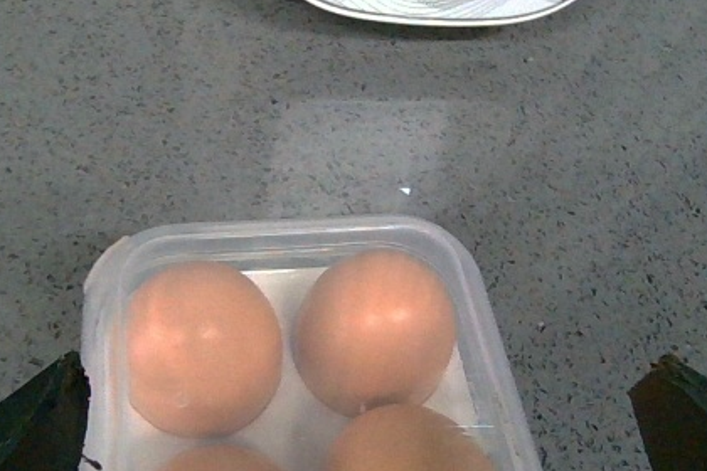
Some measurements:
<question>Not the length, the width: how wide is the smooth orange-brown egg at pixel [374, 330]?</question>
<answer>38mm</answer>
